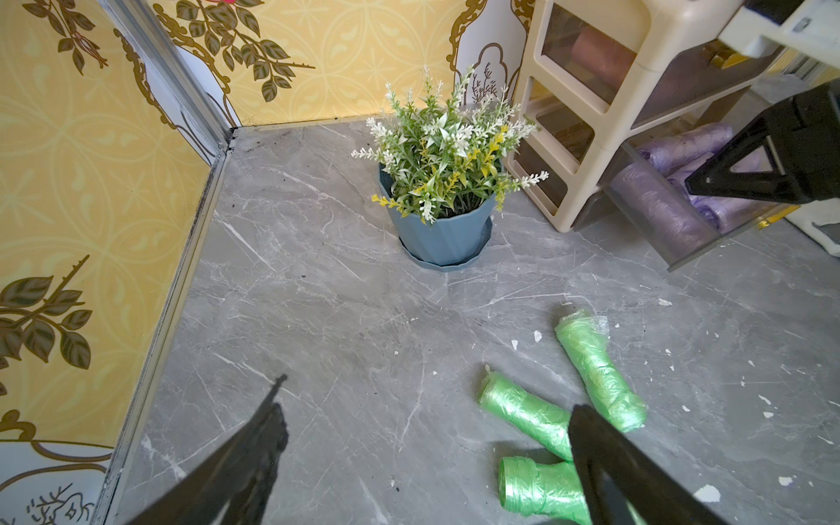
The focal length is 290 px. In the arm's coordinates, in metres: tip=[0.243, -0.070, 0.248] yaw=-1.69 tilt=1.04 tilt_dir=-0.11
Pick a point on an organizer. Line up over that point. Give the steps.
Organizer: pixel (619, 70)
Going straight down, the gripper lands at: (427, 444)
Gap right in the image ~ 0.181 m
Gap up in the image ~ 0.265 m
Image right, in the arm's axes = (cos(yaw), sin(yaw)) = (cos(-1.69), sin(-1.69)) = (-0.119, -0.993)
Image up, in the arm's axes = (-sin(yaw), cos(yaw)) = (0.993, -0.119)
Move = gap right * image right + gap up * image up = 0.181 * (-0.119, -0.993) + 0.265 * (0.993, -0.119) = (0.242, -0.211) m
New position = tip + move = (0.243, -0.070) + (0.242, -0.211) = (0.485, -0.281) m
Distance to move = sqrt(0.242**2 + (-0.211)**2) = 0.321 m
Lined up before moving (within 0.02 m)? 0.321 >= 0.02, so no
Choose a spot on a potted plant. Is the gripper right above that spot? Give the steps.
Potted plant: pixel (441, 146)
Going straight down, the gripper lands at: (427, 444)
Gap right in the image ~ 0.016 m
Gap up in the image ~ 0.199 m
Image right, in the arm's axes = (cos(yaw), sin(yaw)) = (cos(-1.69), sin(-1.69)) = (-0.119, -0.993)
Image up, in the arm's axes = (-sin(yaw), cos(yaw)) = (0.993, -0.119)
Move = gap right * image right + gap up * image up = 0.016 * (-0.119, -0.993) + 0.199 * (0.993, -0.119) = (0.196, -0.040) m
New position = tip + move = (0.243, -0.070) + (0.196, -0.040) = (0.439, -0.110) m
Distance to move = sqrt(0.196**2 + (-0.040)**2) = 0.200 m
Lined up (within 0.02 m)? 0.200 >= 0.02, so no
